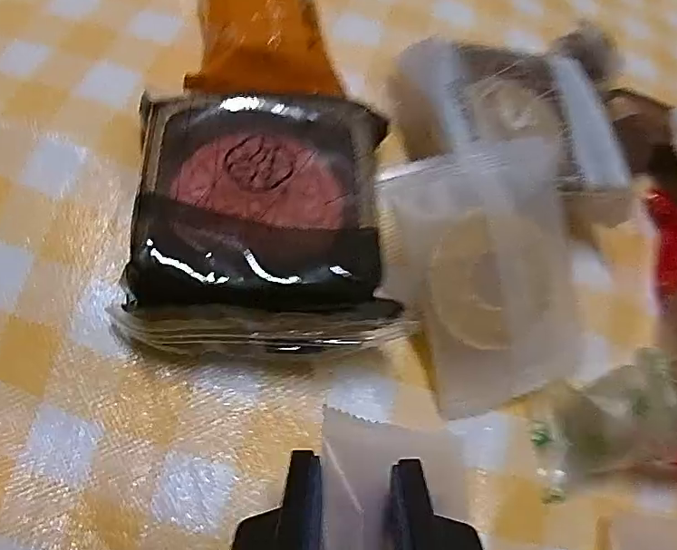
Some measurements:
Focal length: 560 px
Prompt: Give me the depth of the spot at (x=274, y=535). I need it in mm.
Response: 86 millimetres

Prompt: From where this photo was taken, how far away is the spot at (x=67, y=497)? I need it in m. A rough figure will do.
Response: 0.14 metres

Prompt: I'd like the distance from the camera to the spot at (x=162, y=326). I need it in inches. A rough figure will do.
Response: 5 inches

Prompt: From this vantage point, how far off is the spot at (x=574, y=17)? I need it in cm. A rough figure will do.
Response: 28 centimetres

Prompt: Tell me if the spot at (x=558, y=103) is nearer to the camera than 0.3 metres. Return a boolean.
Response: true

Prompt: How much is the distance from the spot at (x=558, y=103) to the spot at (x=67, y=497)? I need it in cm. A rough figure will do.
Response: 20 centimetres

